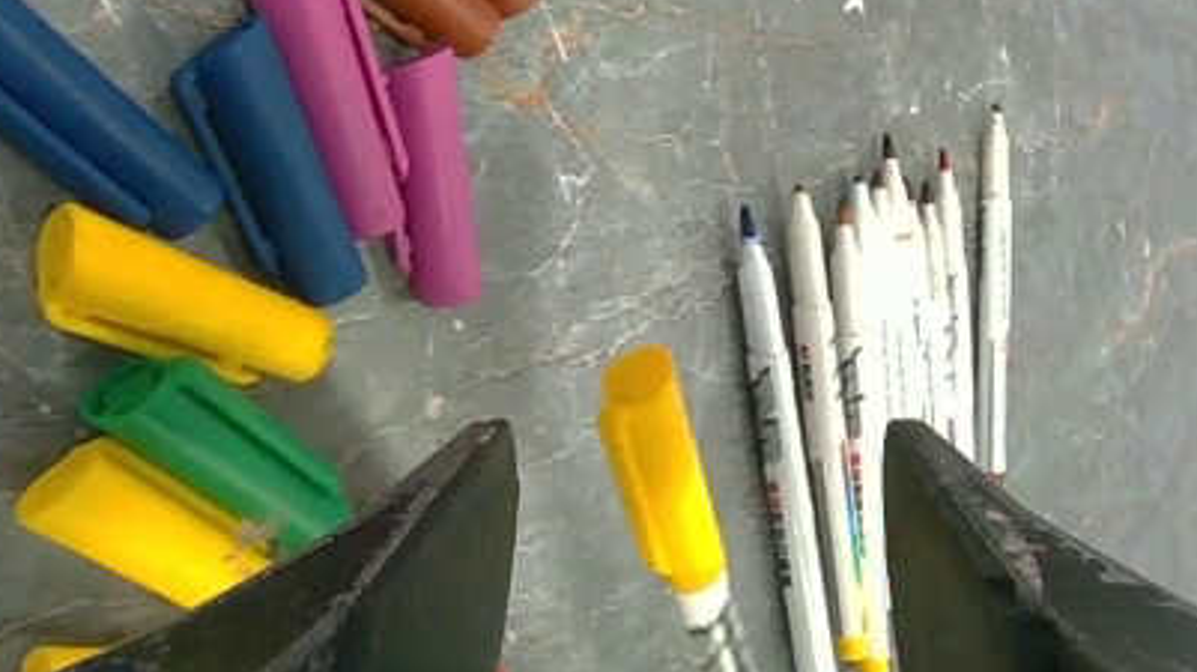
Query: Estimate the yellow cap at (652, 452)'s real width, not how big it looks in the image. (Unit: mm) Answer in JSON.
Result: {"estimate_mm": 13}
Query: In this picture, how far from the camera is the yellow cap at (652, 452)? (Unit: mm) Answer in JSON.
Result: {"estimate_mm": 172}
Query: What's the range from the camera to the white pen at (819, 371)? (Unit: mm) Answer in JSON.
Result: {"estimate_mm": 294}
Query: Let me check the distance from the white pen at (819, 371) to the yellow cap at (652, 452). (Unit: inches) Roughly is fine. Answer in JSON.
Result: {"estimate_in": 5}
